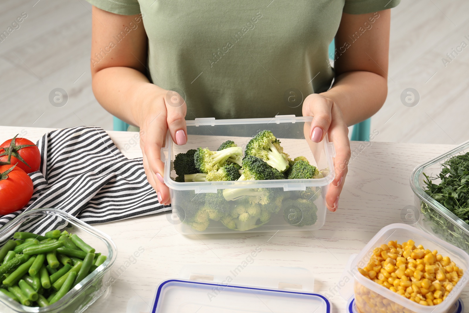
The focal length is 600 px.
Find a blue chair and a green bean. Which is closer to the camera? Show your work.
Blue chair: pixel (357, 130), depth ≈ 107.1 cm
Green bean: pixel (42, 248), depth ≈ 68.5 cm
Compare the depths: 68.5 < 107.1
Closer: green bean
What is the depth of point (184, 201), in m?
0.718
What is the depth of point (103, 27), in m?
0.946
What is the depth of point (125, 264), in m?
0.730
